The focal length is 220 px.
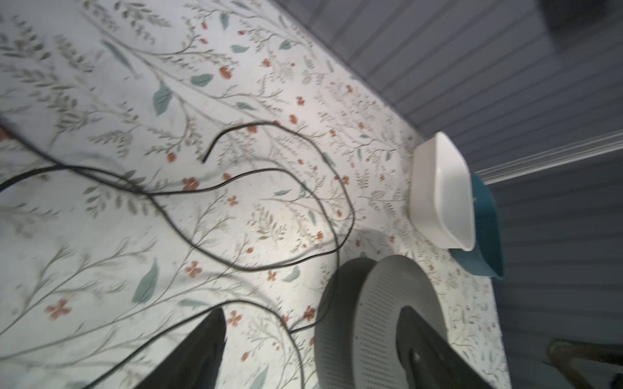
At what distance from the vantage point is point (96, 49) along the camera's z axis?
0.21 m

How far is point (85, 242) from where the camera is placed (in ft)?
0.56

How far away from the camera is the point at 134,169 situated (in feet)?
0.66

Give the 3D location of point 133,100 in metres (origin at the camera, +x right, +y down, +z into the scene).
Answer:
(-0.176, -0.088, 0.215)

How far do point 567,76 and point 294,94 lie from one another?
584mm

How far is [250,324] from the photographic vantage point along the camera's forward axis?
0.751 ft

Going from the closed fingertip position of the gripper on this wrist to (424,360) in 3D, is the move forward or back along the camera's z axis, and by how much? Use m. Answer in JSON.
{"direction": "back", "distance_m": 0.021}

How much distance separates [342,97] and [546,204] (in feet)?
2.32

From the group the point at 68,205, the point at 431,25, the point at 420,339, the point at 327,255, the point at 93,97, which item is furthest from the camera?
the point at 431,25

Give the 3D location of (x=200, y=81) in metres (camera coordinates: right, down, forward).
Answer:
(-0.133, -0.126, 0.260)

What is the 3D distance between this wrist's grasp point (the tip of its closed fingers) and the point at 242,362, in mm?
174

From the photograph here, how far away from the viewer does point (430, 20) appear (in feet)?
1.33

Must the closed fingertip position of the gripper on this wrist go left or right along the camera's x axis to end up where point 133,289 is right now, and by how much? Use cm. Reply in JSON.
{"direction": "left", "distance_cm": 14.8}

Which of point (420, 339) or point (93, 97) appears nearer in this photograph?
point (420, 339)

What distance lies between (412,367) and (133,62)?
32.2 cm

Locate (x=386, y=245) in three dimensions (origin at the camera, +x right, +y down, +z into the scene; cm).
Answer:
(13.5, 8.5, 39.7)

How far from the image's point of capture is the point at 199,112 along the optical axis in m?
0.25

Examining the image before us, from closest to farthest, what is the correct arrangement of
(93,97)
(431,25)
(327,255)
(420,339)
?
1. (420,339)
2. (93,97)
3. (327,255)
4. (431,25)

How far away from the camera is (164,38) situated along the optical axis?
248 mm

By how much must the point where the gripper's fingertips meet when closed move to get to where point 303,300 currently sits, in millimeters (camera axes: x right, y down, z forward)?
(-9, 72, 178)

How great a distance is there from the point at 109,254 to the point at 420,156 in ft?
1.80

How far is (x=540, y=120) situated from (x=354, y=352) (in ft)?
2.39

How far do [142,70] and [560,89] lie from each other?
78.6cm

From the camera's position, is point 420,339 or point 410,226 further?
point 410,226

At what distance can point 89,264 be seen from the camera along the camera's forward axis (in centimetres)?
17.0

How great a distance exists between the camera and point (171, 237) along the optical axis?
0.676 ft

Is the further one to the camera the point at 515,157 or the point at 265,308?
the point at 515,157
